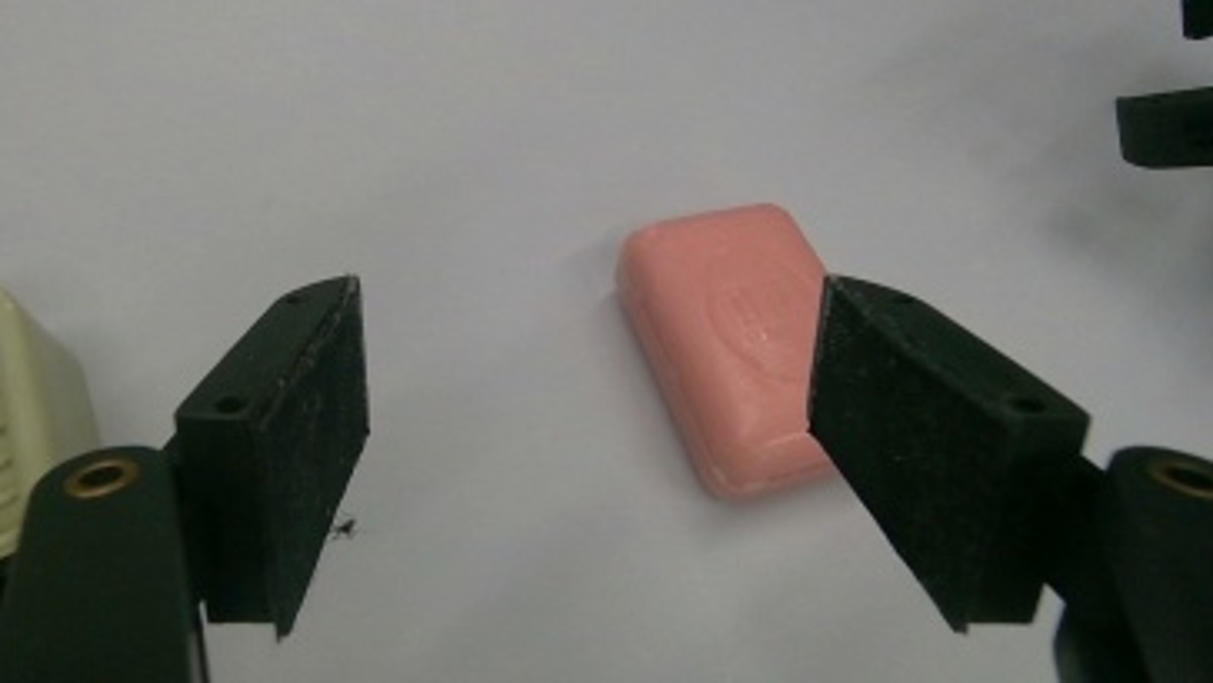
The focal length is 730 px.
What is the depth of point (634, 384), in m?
0.206
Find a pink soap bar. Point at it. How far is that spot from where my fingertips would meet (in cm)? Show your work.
Where the fingertips would meet: pixel (575, 331), depth ~ 11.4 cm
Pink soap bar: pixel (721, 274), depth ~ 19.6 cm
Ahead = object depth - fingertip depth = 19.6 - 11.4 = 8.2 cm
Right of the fingertips ~ 4.7 cm
Down from the fingertips ~ -1.0 cm
Distance = sqrt(ahead**2 + right**2 + down**2) = sqrt(8.2**2 + 4.7**2 + (-1.0)**2) = 9.5 cm
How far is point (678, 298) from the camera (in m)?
0.192
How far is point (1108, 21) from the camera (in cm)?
32.8
